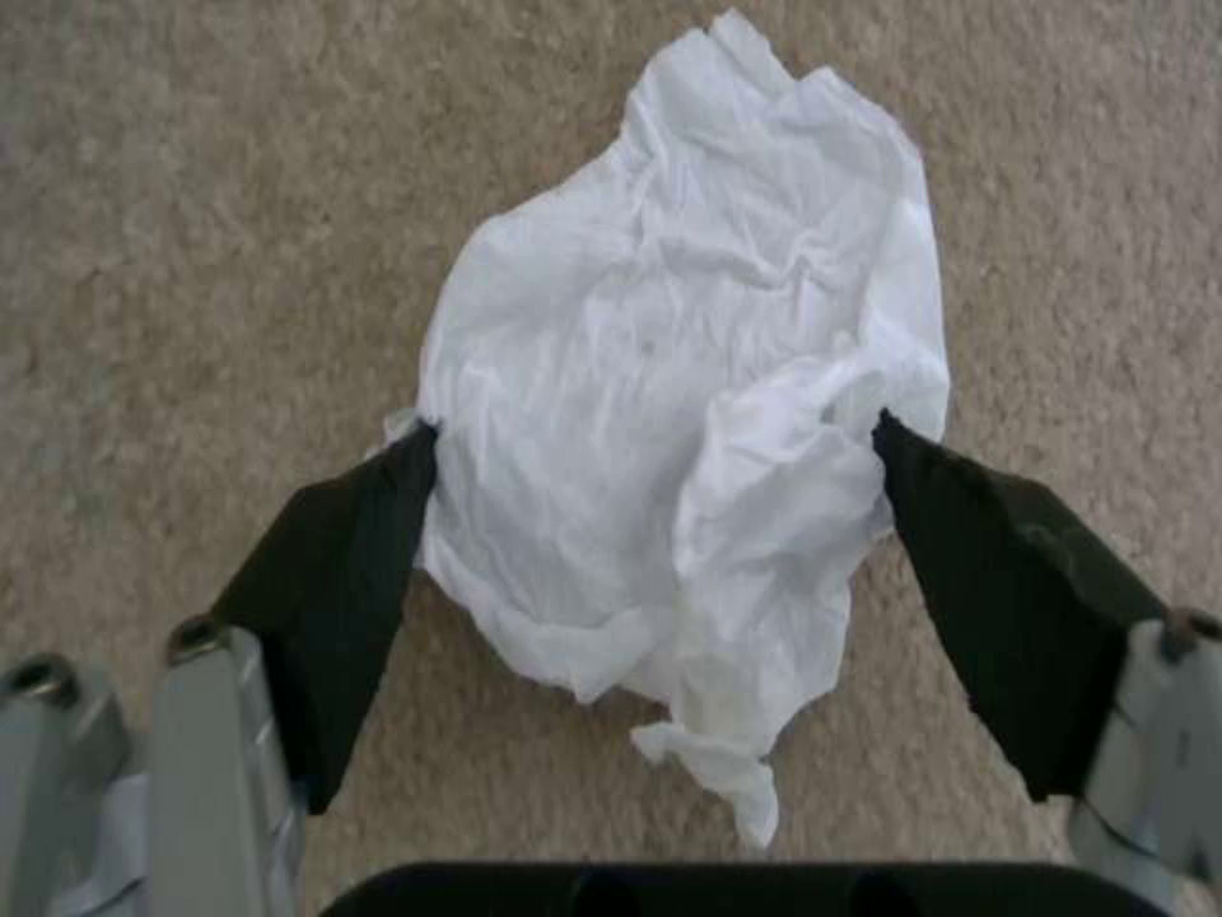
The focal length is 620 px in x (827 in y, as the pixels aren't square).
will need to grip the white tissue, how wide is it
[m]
0.095 m.
